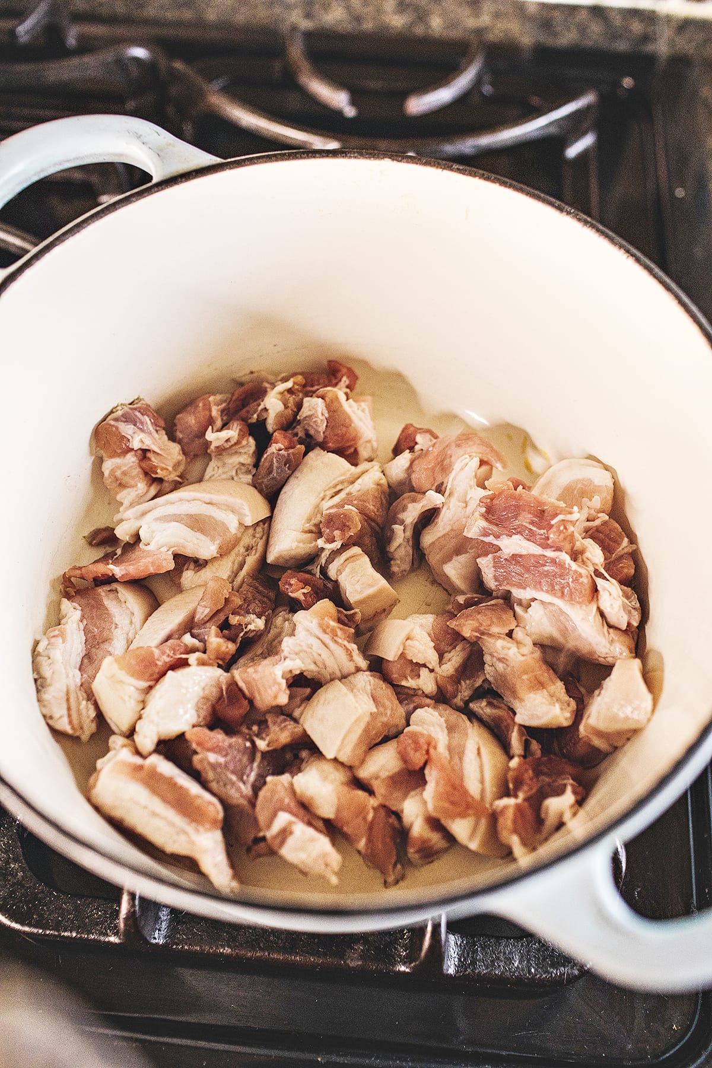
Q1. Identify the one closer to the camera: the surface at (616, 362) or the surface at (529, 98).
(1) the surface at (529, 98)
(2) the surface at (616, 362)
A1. 2

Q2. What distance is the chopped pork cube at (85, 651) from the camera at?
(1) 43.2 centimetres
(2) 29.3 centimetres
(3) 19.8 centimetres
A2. 2

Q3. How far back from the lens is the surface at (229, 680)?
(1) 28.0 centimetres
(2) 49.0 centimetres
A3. 1

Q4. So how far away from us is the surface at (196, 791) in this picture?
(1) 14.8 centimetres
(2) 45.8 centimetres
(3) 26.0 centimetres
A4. 3

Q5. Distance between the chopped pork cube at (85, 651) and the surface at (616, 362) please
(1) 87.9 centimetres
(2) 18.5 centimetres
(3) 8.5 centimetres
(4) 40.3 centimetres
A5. 2

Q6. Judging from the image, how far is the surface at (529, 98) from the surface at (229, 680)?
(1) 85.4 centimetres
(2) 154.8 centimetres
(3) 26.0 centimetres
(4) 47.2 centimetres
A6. 3

